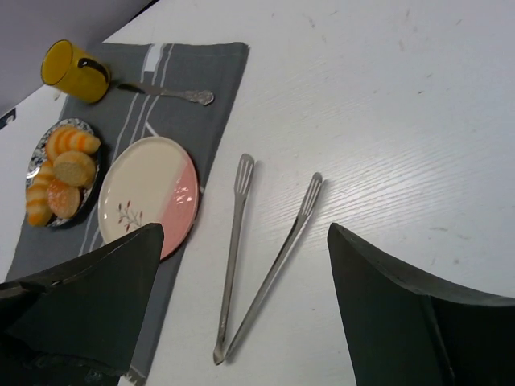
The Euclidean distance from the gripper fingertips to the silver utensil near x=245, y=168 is 0.302 meters.
